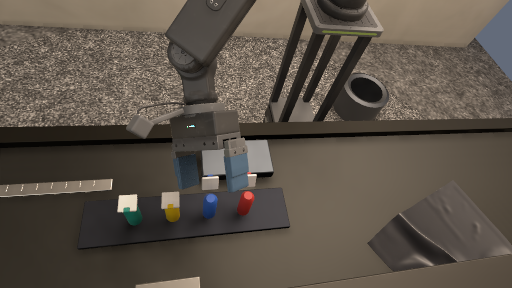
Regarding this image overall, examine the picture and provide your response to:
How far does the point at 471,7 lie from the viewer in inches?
85.85

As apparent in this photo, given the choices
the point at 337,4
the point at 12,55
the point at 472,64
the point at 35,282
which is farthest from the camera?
the point at 472,64

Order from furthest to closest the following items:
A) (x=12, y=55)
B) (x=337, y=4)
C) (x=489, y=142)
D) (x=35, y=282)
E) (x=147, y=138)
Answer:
1. (x=12, y=55)
2. (x=489, y=142)
3. (x=337, y=4)
4. (x=147, y=138)
5. (x=35, y=282)

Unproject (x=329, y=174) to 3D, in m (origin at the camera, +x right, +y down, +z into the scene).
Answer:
(0.177, 0.074, 0.710)

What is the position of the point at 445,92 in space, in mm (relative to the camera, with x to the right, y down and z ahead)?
(1378, -375, 2139)

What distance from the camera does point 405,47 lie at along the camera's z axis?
2.37 metres

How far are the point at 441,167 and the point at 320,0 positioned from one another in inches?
21.31

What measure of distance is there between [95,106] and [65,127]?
3.383 ft

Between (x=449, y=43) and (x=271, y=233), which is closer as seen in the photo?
(x=271, y=233)

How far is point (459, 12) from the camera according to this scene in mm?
2203

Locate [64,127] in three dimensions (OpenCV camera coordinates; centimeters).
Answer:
(-41.3, -3.6, 63.5)

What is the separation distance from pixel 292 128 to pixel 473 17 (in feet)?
7.82

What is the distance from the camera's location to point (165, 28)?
194.3cm

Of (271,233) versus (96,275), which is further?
(271,233)

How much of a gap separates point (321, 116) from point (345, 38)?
4.782ft

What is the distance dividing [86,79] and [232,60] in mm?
865

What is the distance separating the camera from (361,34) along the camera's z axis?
2.456ft

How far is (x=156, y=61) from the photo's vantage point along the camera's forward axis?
181.1 cm

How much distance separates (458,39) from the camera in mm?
2436

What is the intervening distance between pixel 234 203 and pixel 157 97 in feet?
4.01

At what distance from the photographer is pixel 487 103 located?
7.067 feet

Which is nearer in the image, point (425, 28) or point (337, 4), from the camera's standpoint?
point (337, 4)

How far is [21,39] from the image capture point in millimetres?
1720
